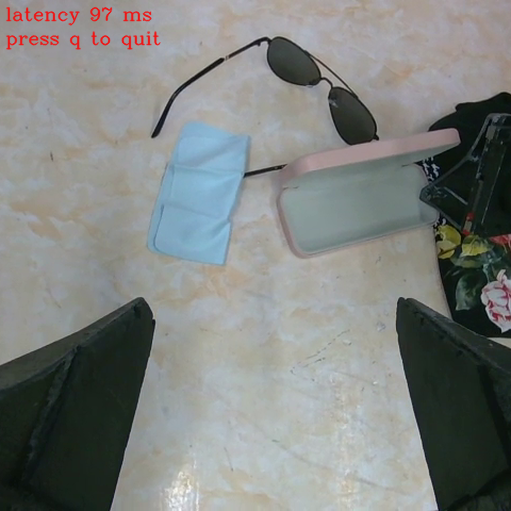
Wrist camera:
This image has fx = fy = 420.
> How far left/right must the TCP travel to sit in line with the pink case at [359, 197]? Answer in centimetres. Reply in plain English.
Estimate: 8 centimetres right.
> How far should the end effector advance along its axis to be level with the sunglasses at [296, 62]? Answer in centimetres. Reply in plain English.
I'd say 31 centimetres.
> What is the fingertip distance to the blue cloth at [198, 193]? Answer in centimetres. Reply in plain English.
Something like 25 centimetres.
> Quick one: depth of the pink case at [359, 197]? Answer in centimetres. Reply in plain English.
Maybe 42 centimetres.
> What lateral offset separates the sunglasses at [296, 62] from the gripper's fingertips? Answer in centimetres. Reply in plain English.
My estimate is 2 centimetres right.
